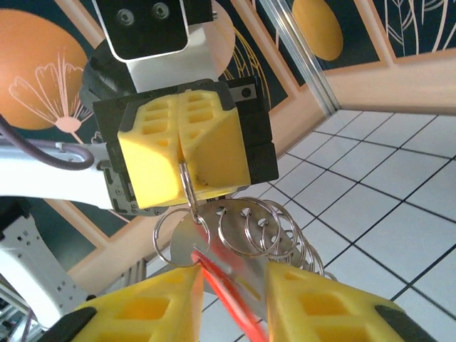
approach-axis distance from the jaw tips to the white tile at pixel (410, 239) (inches) = 8.7
the white tile at pixel (410, 239) left/right of gripper = right
